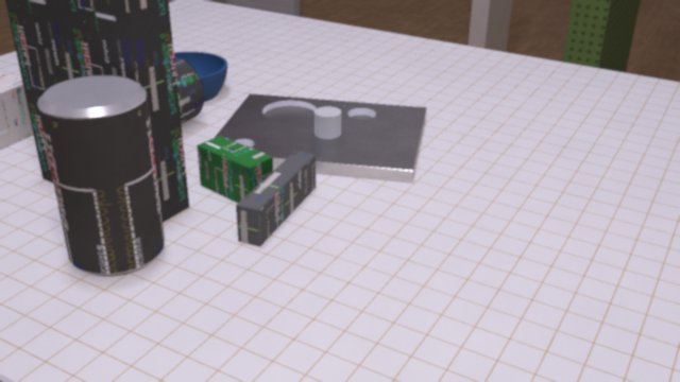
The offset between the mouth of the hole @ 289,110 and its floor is 0.6 centimeters.
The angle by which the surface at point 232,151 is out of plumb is 90 deg.
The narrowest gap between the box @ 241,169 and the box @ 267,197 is 0.5 centimeters.
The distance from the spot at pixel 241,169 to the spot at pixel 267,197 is 4.7 centimeters.
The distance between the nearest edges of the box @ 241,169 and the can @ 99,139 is 7.1 centimeters.
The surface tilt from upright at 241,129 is 90 deg.
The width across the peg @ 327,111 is 2.4 centimeters.
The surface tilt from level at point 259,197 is 1 deg.
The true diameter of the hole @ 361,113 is 2.9 centimeters.
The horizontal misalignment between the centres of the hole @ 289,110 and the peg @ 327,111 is 6.7 centimeters.
